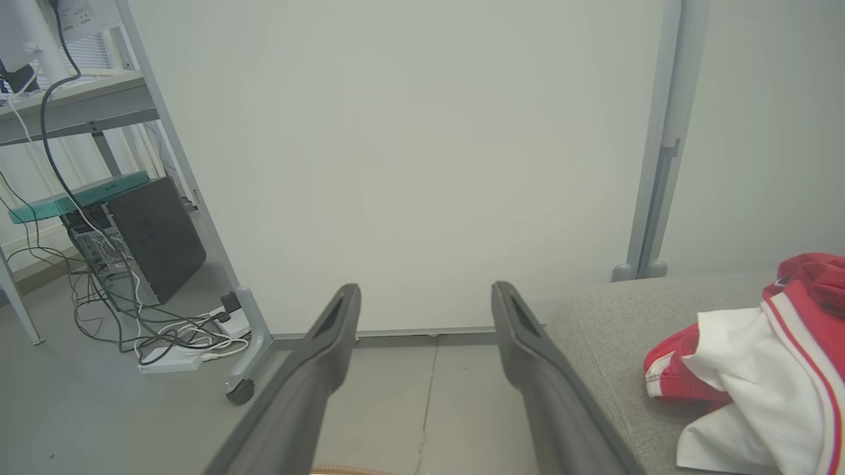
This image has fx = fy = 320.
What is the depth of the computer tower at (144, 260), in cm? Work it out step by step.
Real size ≈ 47.4 cm
Opposite edges: (114, 195), (164, 302)
Size in the image = √((164 − 114)² + (302 − 195)²) = 118 px
Depth = focal length × real size / size in the image = 320 × 47.4 / 118 = 128.5 cm
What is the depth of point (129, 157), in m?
2.611
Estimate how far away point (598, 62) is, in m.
0.564
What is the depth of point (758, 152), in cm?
59.6
